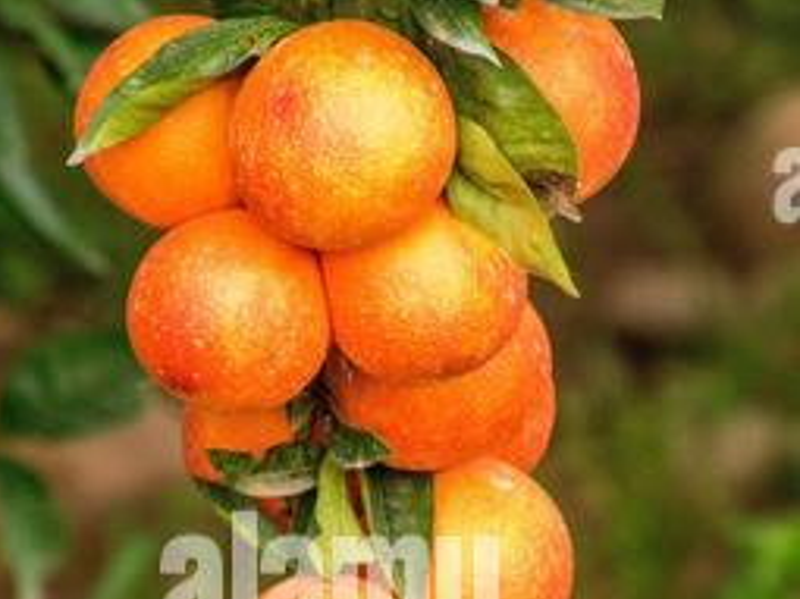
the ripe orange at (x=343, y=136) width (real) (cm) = 7
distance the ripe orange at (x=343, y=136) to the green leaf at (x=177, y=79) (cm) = 7
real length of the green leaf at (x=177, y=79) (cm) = 8
